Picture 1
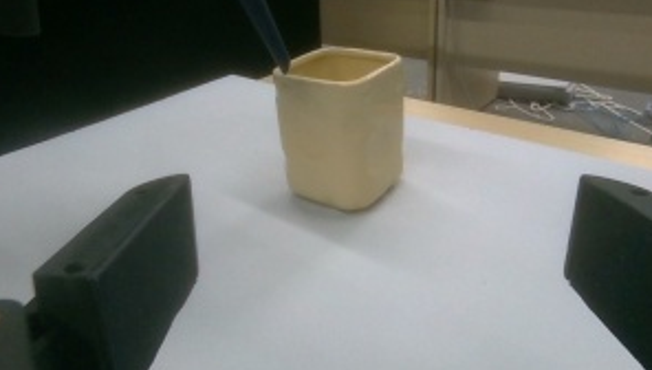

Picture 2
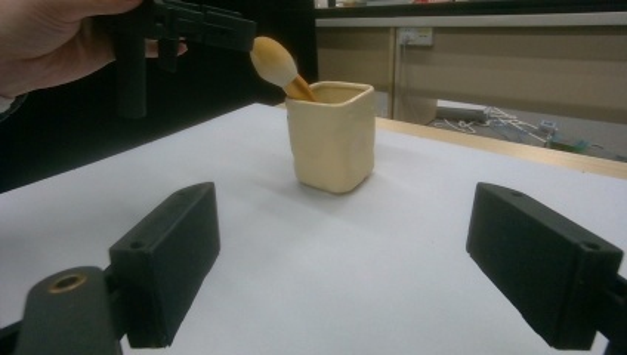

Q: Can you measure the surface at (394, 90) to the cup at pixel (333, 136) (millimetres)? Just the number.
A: 1456
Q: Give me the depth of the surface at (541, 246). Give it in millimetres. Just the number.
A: 73
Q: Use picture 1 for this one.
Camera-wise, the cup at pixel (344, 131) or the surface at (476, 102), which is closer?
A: cup at pixel (344, 131)
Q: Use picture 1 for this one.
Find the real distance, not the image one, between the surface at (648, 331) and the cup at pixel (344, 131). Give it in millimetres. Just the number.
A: 268
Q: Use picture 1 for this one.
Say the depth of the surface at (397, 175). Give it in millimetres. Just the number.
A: 395
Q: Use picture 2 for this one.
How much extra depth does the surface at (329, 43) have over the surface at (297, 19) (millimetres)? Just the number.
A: 703
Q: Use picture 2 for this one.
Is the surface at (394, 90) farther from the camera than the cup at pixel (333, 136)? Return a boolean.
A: True
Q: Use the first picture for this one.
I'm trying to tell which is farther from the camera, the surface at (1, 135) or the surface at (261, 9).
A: surface at (1, 135)
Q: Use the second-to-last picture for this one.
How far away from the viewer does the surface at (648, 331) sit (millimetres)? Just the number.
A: 79
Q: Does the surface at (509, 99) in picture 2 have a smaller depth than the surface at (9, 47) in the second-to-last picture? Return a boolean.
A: False
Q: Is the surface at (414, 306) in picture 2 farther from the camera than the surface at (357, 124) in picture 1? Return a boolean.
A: False
